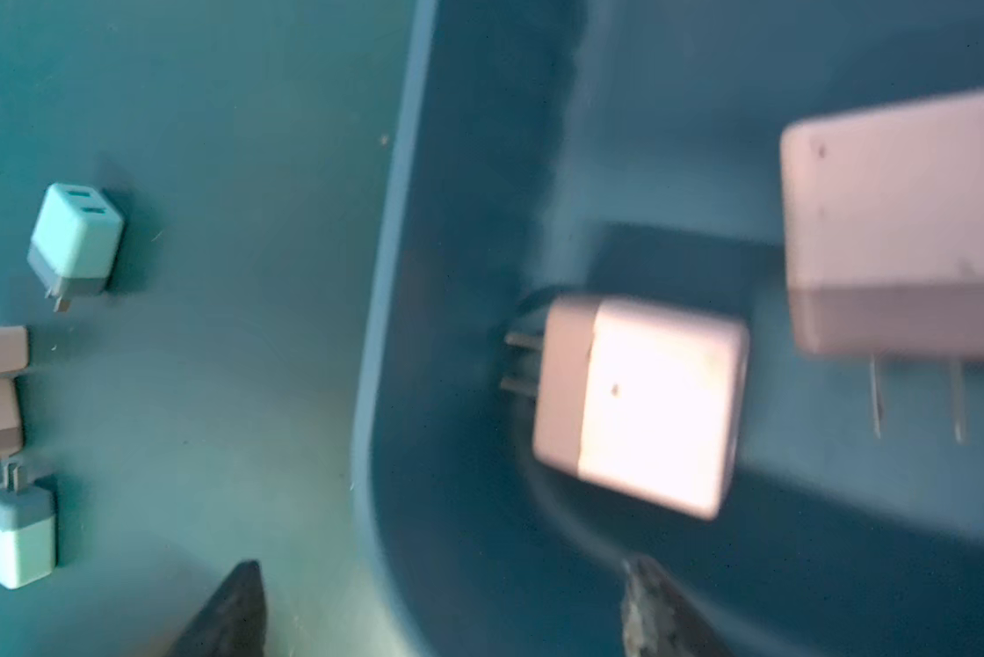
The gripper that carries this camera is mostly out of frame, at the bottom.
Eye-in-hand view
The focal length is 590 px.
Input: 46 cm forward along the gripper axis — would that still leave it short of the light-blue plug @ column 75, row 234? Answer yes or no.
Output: no
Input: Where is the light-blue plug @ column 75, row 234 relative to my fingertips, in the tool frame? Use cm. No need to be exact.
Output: left 18 cm, down 3 cm, forward 21 cm
